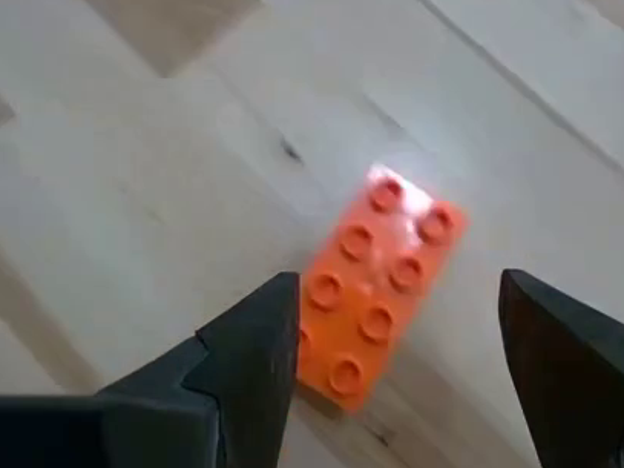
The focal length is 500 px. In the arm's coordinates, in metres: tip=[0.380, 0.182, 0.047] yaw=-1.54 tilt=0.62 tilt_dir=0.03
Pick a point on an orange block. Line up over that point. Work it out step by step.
Orange block: pixel (374, 287)
Where the gripper would land: (385, 303)
Gap right in the picture: about -0.003 m
Gap up in the picture: about 0.005 m
Picture right, in the arm's axes = (cos(yaw), sin(yaw)) = (cos(-1.54), sin(-1.54)) = (0.031, -1.000)
Picture up, in the arm's axes = (-sin(yaw), cos(yaw)) = (1.000, 0.031)
Move = gap right * picture right + gap up * picture up = -0.003 * (0.031, -1.000) + 0.005 * (1.000, 0.031) = (0.005, 0.003) m
Target = tip + move = (0.380, 0.182) + (0.005, 0.003) = (0.385, 0.185) m
Length of the move = sqrt(0.005^2 + 0.003^2) = 0.006 m
Lined up before the move (within 0.02 m)? 0.006 < 0.02, so yes
